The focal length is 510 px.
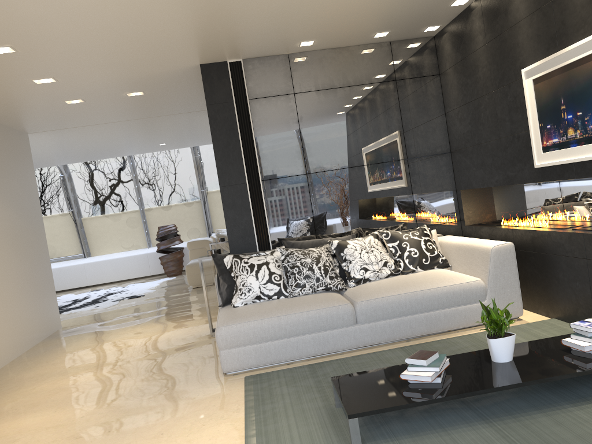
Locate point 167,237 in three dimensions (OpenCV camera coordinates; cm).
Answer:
(-318, 39, 1266)

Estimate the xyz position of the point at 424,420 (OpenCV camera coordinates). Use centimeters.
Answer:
(71, 109, 283)

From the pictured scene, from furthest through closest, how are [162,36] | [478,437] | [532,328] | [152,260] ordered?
[152,260] > [162,36] > [532,328] > [478,437]

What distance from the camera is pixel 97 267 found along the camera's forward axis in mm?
12646

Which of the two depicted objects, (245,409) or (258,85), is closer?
(245,409)

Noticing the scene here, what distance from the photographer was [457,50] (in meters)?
5.24

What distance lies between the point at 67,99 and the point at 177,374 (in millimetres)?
3552

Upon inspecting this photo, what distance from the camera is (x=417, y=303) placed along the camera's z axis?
4.30 metres

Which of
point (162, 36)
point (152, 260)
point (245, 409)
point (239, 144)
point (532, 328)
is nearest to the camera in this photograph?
point (245, 409)

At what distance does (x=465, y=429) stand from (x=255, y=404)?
1.40 m

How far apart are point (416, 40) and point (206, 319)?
4.18 metres

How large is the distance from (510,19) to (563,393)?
298 centimetres

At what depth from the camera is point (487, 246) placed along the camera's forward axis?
4.47 metres

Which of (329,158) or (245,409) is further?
(329,158)

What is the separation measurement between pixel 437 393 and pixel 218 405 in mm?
1574

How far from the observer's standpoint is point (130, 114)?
7.28m

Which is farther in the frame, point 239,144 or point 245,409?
point 239,144

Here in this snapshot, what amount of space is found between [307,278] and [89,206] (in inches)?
382

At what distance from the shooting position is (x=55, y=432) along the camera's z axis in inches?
139

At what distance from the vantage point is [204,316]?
6.78 meters

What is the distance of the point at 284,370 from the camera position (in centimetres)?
404

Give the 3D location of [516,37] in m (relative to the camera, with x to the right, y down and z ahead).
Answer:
(1.81, -1.51, 4.20)

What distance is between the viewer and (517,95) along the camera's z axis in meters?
4.32
